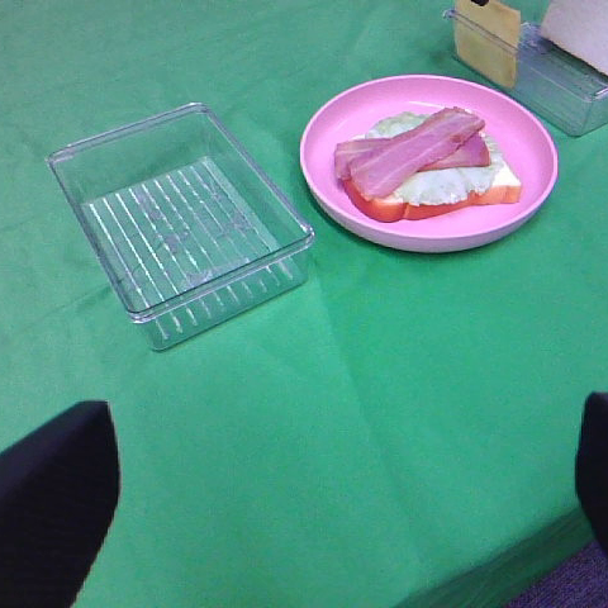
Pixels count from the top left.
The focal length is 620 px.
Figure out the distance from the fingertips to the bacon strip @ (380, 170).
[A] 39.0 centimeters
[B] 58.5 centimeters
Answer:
A
